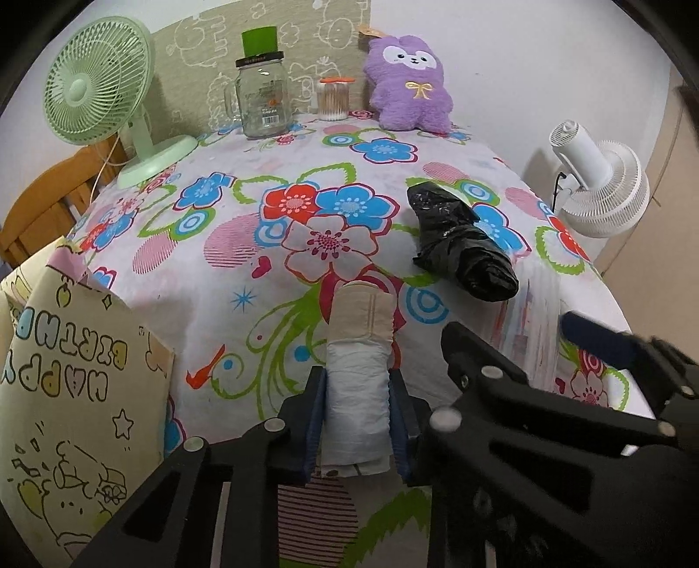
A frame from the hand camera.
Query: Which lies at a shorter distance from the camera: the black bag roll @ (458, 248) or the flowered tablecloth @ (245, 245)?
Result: black bag roll
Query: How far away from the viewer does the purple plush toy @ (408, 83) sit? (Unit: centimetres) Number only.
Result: 29.9
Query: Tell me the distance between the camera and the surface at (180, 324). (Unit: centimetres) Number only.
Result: 14.8
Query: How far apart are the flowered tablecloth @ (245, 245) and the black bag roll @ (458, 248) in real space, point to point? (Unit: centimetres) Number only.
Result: 14.9
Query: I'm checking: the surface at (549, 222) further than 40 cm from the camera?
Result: No.
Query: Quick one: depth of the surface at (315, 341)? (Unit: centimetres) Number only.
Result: 14.3
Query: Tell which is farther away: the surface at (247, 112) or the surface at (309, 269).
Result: surface at (247, 112)
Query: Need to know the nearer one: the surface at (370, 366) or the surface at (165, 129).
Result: surface at (370, 366)
